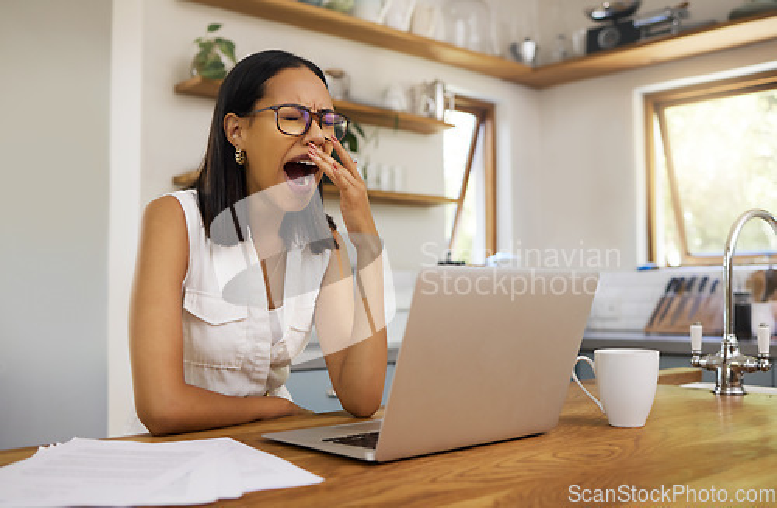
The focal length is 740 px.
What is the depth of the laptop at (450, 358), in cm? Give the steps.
Endpoints: (266, 437), (596, 276)
True size ≈ 42.8 cm
Apparent size = √((596 − 266)² + (437 − 276)²) = 367 px
Distance = focal length × true size / apparent size = 740 × 42.8 / 367 = 86.3 cm
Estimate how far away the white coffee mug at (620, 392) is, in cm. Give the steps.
Endpoints: (571, 377), (658, 377)
True size ≈ 12.5 cm
Apparent size = 658 − 571 = 87 px
Distance = focal length × true size / apparent size = 740 × 12.5 / 87 = 106.3 cm
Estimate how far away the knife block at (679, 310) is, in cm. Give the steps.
Endpoints: (644, 327), (722, 326)
True size ≈ 37.6 cm
Apparent size = √((722 − 644)² + (327 − 326)²) = 78 px
Distance = focal length × true size / apparent size = 740 × 37.6 / 78 = 356.7 cm
